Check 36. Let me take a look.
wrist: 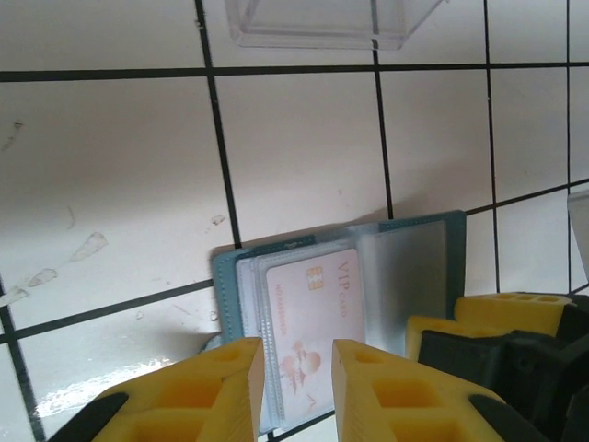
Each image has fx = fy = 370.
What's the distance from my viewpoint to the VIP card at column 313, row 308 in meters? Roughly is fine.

0.20 meters

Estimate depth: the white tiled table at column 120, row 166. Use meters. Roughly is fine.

0.16 meters

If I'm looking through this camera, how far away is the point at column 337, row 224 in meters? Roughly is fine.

0.21 meters

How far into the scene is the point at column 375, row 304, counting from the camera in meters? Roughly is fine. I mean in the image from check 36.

0.21 meters

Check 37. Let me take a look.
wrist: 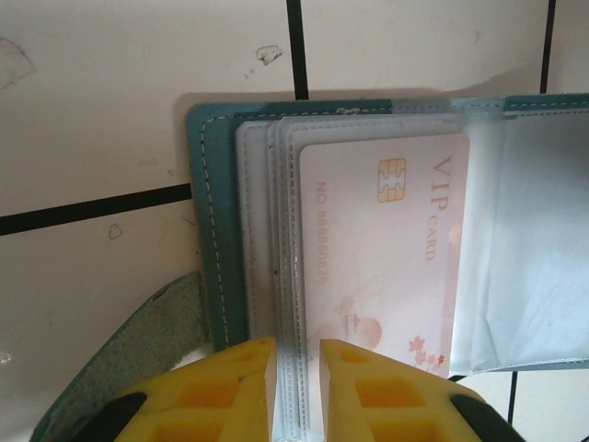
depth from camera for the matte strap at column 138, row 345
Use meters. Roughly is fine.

0.09 meters

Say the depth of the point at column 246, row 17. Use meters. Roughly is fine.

0.09 meters

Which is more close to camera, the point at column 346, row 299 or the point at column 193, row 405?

The point at column 193, row 405

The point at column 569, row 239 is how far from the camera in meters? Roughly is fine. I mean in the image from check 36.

0.32 meters

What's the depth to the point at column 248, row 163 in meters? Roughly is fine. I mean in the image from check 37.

0.09 meters

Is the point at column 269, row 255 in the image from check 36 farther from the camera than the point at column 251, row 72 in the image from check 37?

Yes

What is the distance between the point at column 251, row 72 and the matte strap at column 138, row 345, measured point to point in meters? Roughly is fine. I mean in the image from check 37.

0.07 meters

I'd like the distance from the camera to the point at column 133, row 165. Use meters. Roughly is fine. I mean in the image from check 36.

0.16 meters

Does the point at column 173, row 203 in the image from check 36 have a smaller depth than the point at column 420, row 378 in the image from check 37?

No

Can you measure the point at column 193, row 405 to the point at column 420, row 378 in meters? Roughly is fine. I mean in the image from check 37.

0.04 meters

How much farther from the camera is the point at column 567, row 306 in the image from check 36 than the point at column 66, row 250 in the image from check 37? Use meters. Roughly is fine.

0.10 meters

